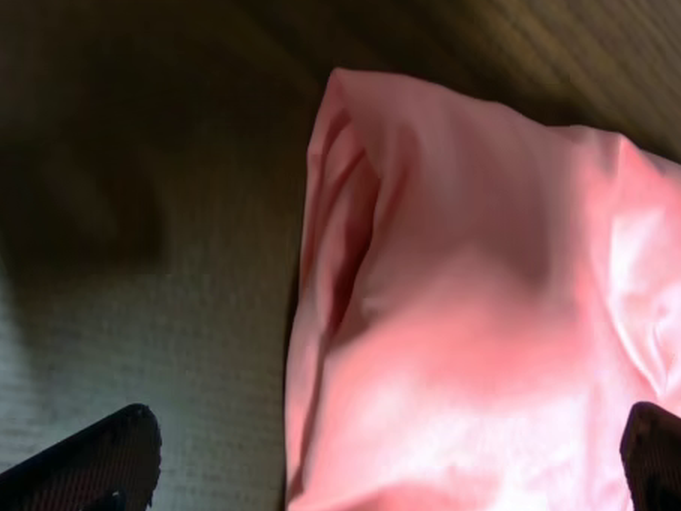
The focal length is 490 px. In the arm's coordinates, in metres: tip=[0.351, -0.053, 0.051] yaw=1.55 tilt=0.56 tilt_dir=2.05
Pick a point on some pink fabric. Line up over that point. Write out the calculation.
Pink fabric: pixel (533, 277)
Where the gripper would land: (304, 356)
Gap right in the picture ≈ 0.060 m
Gap up in the picture ≈ 0.020 m
Picture right, in the arm's axes = (cos(yaw), sin(yaw)) = (cos(1.55), sin(1.55)) = (0.021, 1.000)
Picture up, in the arm's axes = (-sin(yaw), cos(yaw)) = (-1.000, 0.021)
Move = gap right × picture right + gap up × picture up = 0.060 × (0.021, 1.000) + 0.020 × (-1.000, 0.021) = (-0.019, 0.060) m
Goal = tip + move = (0.351, -0.053) + (-0.019, 0.060) = (0.332, 0.007) m
Distance to move = √((-0.019)² + 0.060²) = 0.063 m
Already lined up (within 0.02 m)? 0.063 ≥ 0.02, so no
